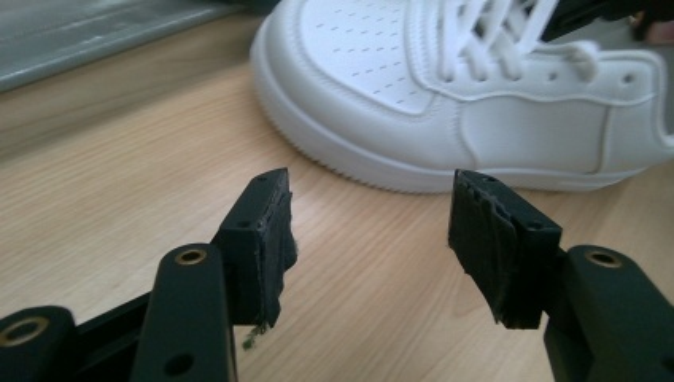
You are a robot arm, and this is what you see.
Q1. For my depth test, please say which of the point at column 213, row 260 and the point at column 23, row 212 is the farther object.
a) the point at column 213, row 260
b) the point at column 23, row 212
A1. b

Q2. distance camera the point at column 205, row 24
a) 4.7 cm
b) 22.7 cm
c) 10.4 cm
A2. b

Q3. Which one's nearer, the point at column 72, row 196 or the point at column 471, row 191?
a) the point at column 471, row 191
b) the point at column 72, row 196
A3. a

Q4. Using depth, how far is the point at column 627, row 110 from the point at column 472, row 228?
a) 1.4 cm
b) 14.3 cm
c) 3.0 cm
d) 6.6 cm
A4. b

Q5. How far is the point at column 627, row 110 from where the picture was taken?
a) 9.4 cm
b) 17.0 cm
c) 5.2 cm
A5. b

